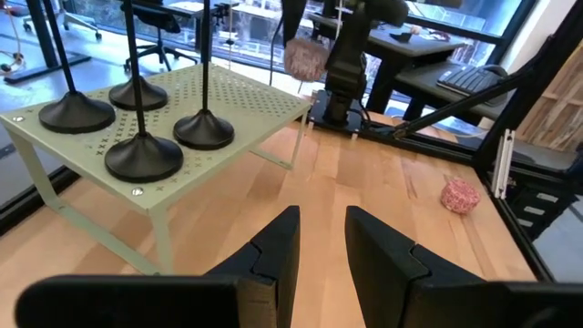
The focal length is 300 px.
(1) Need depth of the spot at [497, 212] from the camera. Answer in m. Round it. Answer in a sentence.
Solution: The scene depth at the spot at [497, 212] is 0.60 m.
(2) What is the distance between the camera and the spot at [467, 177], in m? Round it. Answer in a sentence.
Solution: The spot at [467, 177] is at a depth of 0.68 m.
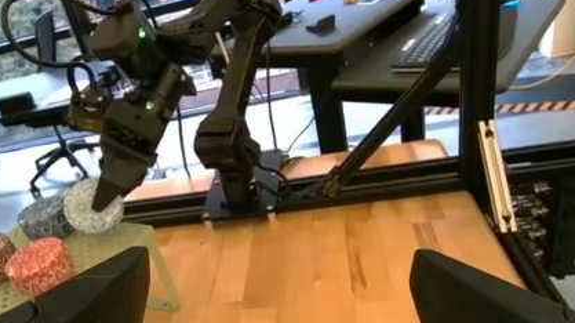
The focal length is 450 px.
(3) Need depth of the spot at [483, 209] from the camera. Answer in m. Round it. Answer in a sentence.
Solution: The scene depth at the spot at [483, 209] is 0.67 m.
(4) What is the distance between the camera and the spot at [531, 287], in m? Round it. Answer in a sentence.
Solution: The spot at [531, 287] is at a depth of 0.53 m.
